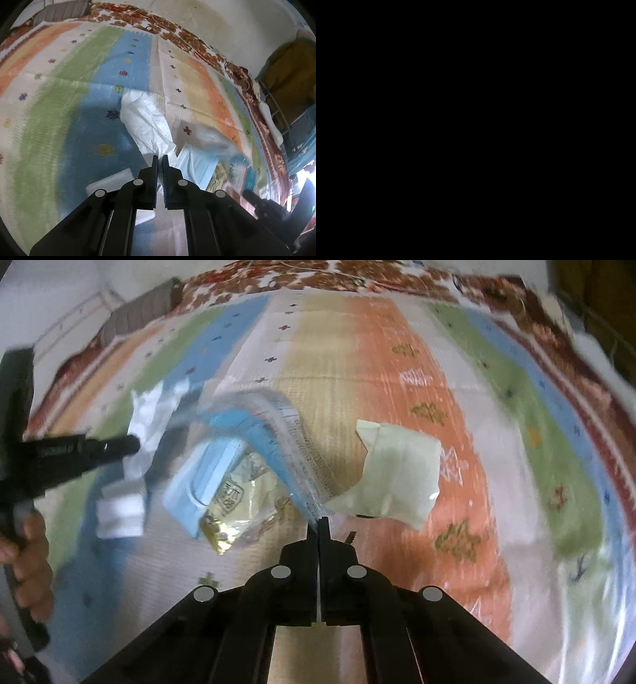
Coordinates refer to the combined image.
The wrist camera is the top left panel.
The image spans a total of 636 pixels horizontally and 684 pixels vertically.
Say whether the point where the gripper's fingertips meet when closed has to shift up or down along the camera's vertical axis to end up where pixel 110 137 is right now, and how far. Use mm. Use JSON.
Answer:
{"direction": "up", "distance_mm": 24}

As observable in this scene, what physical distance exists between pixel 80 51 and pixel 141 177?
0.327 meters

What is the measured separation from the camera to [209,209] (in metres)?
0.060

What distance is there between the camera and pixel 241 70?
811 millimetres

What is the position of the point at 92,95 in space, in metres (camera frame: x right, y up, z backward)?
(-0.114, 0.059, -0.176)

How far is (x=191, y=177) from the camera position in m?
0.162

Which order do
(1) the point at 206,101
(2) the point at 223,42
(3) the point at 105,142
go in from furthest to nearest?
(2) the point at 223,42, (1) the point at 206,101, (3) the point at 105,142

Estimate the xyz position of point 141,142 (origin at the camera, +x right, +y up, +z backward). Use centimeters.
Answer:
(-2.4, -1.6, -15.1)

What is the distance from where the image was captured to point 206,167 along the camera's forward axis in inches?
6.71

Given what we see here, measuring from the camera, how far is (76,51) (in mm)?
203

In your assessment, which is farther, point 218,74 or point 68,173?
point 218,74

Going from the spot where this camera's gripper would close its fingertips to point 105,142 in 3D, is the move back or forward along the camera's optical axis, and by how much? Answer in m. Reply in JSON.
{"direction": "forward", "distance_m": 0.023}

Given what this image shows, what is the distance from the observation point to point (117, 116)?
0.594 ft

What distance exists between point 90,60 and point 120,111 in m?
0.161

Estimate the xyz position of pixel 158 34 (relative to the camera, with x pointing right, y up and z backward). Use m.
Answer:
(-0.007, 0.489, -0.474)

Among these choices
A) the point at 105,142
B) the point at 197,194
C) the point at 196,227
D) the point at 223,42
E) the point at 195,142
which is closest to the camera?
the point at 196,227

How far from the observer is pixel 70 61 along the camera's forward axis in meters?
0.183

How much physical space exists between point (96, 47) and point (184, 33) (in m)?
0.654

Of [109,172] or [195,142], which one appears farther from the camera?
[195,142]

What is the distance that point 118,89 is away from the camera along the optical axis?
206mm

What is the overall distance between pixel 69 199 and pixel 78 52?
0.315 meters

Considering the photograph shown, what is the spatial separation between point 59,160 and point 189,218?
0.500ft

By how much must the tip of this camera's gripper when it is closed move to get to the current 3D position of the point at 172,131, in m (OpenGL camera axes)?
(0.023, 0.032, -0.084)

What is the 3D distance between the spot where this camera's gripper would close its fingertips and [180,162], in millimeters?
56

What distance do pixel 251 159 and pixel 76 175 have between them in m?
0.470

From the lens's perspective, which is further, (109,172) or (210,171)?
(210,171)

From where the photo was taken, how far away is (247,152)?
1.090 feet
